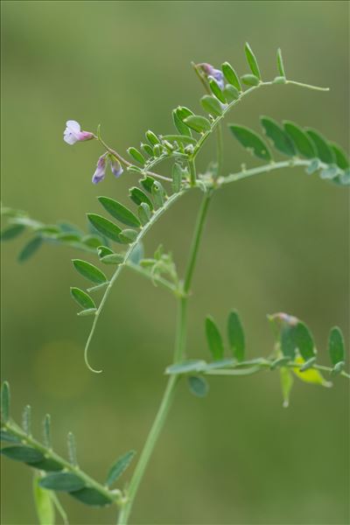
**Question:** How much farther into the scene does the green leaflet located at (236, 336) lie than the spot at (217, 107), in cm? Return JSON.
**Answer:** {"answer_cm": 4.0}

**Question:** what is distance of the plant stem located at (175, 378) to the camera
(in cm) Return JSON.
**Answer:** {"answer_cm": 29.1}

**Question:** I'd like to know which is nearer the camera: the spot at (182, 118) or the spot at (290, 144). Return JSON.
**Answer:** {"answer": "spot at (182, 118)"}

**Question:** distance camera the spot at (3, 407)
(in cm) Return JSON.
**Answer:** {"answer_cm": 26.8}

